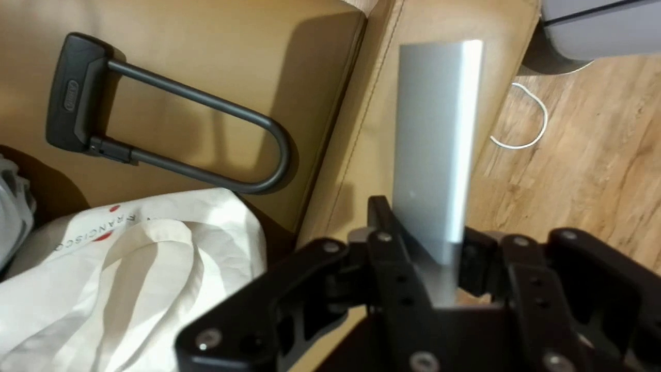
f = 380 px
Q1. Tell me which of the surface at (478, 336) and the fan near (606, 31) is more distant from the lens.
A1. The fan near (606, 31) sits farther back.

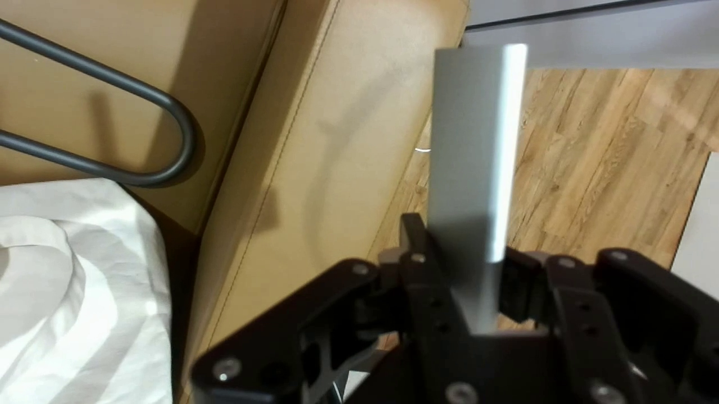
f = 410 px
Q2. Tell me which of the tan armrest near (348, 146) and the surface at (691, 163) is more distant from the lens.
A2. The surface at (691, 163) sits farther back.

